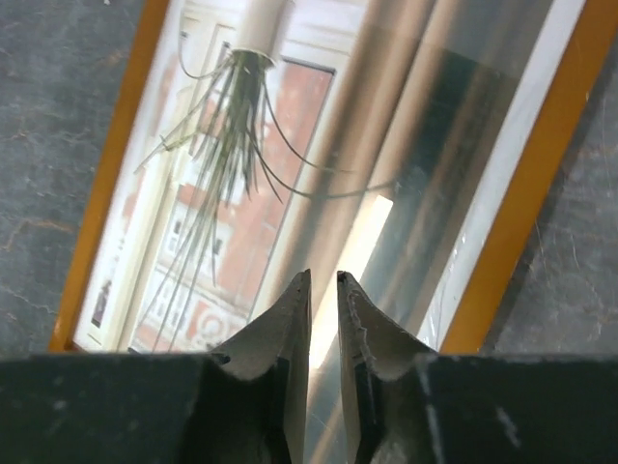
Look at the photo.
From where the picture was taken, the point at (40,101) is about 44 cm away.
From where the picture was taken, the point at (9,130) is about 46 cm away.
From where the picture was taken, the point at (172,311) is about 34 cm away.
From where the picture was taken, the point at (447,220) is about 25 cm away.
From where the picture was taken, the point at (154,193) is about 35 cm away.
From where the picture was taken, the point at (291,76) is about 29 cm away.
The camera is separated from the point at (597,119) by 22 cm.
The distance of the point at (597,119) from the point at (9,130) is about 54 cm.
